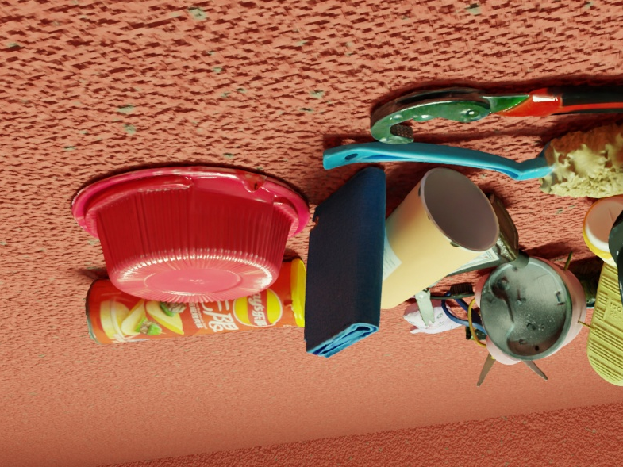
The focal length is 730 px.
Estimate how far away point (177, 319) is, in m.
0.716
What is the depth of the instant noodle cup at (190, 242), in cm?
61.1
